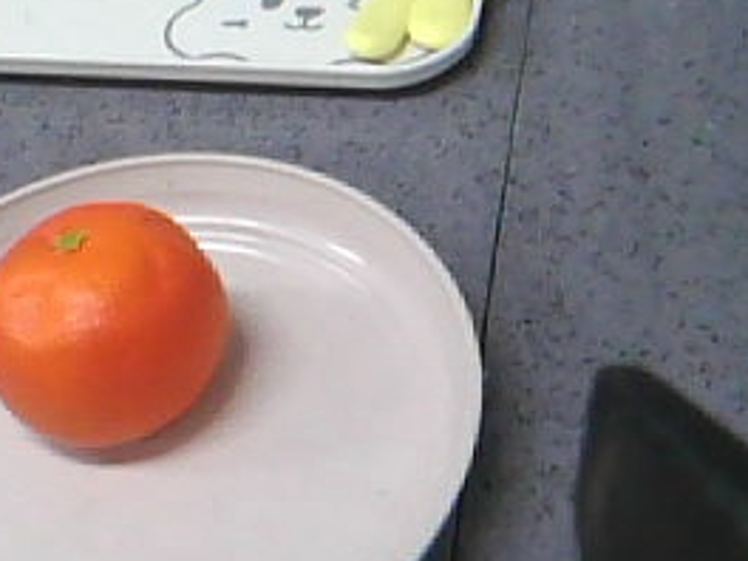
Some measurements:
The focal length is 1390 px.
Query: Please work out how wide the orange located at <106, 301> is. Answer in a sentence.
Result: My estimate is 6.8 cm.
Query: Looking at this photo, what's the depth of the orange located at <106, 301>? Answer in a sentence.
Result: The orange located at <106, 301> sits about 37.3 cm away.
